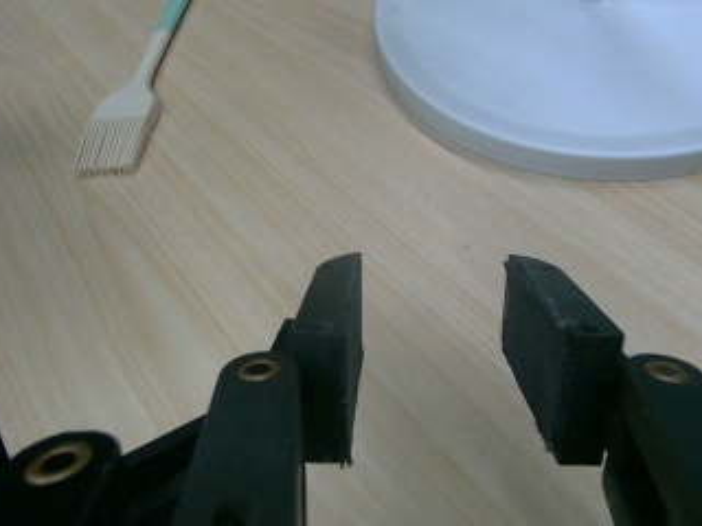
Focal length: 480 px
Question: What depth does the camera see the spot at pixel column 575, row 266 at (m)?
Answer: roughly 0.159 metres

Question: depth from camera for the spot at pixel column 676, row 367
Use m.
Answer: roughly 0.065 metres

Question: Which has the larger distance to the camera, the small pastry brush at column 119, row 130 or the spot at pixel column 154, row 255?
Answer: the small pastry brush at column 119, row 130

